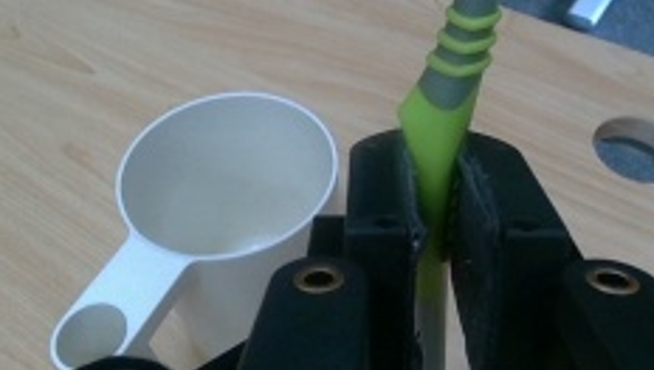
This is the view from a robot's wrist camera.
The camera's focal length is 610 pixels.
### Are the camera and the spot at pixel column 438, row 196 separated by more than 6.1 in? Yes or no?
No

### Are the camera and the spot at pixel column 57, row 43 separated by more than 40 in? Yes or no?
No

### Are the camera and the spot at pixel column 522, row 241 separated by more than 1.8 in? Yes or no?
Yes

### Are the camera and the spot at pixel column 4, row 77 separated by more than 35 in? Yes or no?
No

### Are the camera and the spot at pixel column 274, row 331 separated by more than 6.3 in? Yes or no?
No

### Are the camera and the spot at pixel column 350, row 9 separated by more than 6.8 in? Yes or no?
Yes

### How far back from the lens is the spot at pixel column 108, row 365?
Around 2.6 in

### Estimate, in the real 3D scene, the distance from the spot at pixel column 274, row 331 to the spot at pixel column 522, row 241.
Around 1.3 in

